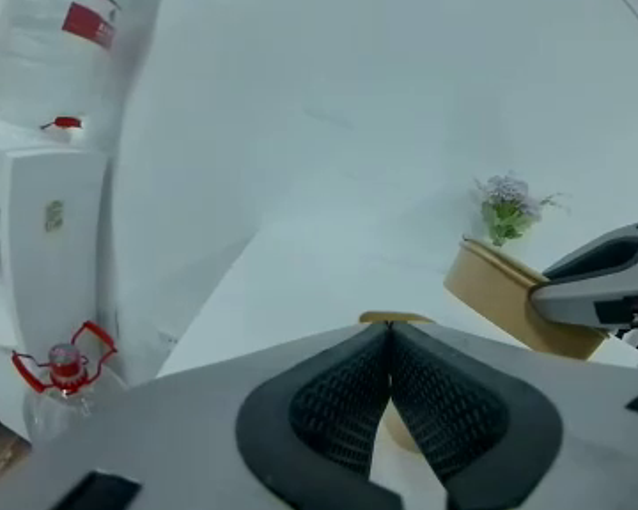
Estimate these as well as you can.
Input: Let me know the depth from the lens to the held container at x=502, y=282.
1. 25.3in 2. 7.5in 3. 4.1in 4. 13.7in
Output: 2
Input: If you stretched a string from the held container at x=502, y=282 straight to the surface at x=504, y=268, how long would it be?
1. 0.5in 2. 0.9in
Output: 1
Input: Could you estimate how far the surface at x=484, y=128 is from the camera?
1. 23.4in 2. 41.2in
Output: 1
